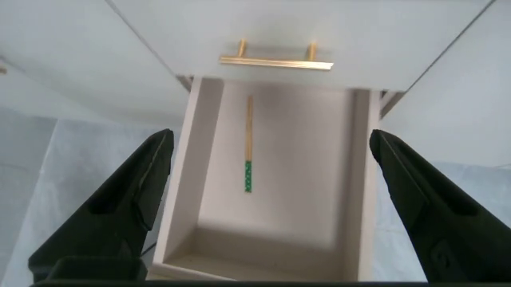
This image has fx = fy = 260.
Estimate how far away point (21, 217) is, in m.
1.043
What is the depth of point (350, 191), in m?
0.530
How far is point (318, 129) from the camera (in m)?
0.592
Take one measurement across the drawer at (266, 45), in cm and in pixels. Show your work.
Physical size ~ 38.6 cm
Endpoints: (149, 45), (447, 45)
Apparent size = 447 - 149 = 298 px
